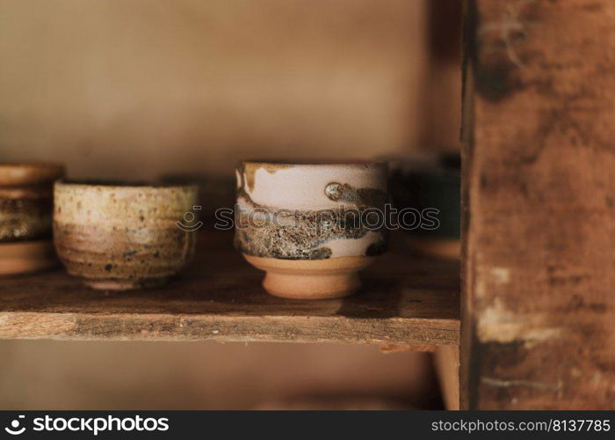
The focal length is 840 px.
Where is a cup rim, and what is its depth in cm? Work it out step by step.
Position in the image: (316, 163)
Edges: (237, 163), (387, 163)
Size in the image = 387 − 237 = 150 px
Physical size ≈ 8.3 cm
Distance = focal length × physical size / size in the image = 840 × 8.3 / 150 = 46.5 cm
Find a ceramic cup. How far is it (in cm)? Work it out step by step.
Position in the image: (310, 224)
Edges: (236, 224), (382, 226)
Size in the image = √((382 − 236)² + (226 − 224)²) = 146 px
Physical size ≈ 7.7 cm
Distance = focal length × physical size / size in the image = 840 × 7.7 / 146 = 44.3 cm
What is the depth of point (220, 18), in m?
0.658
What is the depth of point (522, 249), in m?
0.377
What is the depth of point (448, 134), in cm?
68.0
